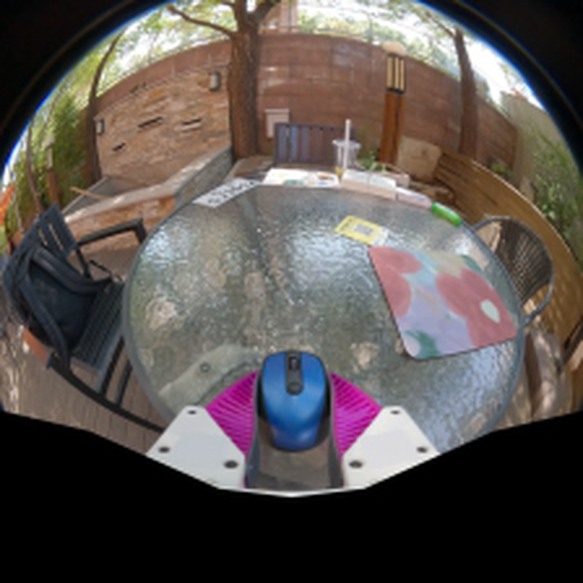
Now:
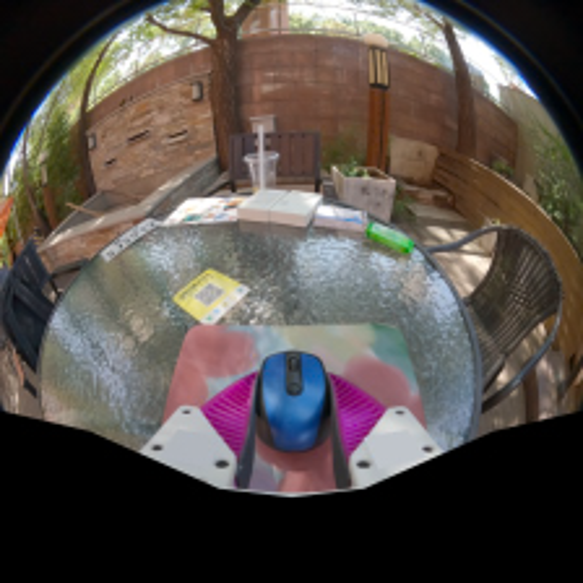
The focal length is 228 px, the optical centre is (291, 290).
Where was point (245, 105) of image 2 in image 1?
[261, 97]
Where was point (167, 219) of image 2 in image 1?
[265, 181]
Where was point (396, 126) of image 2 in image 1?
[403, 126]
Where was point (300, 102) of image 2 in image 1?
[314, 98]
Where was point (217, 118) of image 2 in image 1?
[233, 108]
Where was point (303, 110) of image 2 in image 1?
[316, 106]
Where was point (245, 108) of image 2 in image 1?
[261, 100]
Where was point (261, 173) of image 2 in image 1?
[345, 157]
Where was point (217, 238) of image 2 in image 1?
[334, 198]
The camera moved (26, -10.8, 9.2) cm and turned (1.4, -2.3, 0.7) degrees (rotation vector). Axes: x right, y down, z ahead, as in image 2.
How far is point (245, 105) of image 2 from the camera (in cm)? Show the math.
In image 1: (261, 97)
Lens distortion: too large to triangulate
Depth by eye ≈ 227.4 cm
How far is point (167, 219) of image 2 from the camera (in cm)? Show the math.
In image 1: (265, 181)
Lens distortion: too large to triangulate
Depth by eye ≈ 49.4 cm
